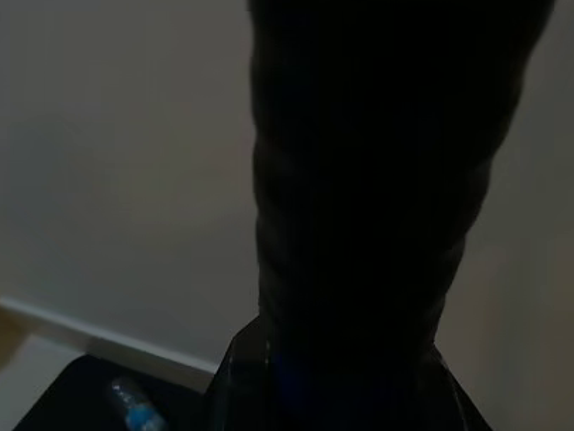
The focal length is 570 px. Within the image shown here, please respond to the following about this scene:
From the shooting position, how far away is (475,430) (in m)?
0.069

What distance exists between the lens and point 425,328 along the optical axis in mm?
68

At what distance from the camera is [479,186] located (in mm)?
64

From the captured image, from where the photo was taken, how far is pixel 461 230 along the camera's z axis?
0.064 meters

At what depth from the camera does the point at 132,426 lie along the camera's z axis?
959 millimetres

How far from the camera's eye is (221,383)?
3.35 inches

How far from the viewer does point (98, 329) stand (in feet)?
3.575

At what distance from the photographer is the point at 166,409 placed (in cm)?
101.9

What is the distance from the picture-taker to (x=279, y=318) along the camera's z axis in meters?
0.068
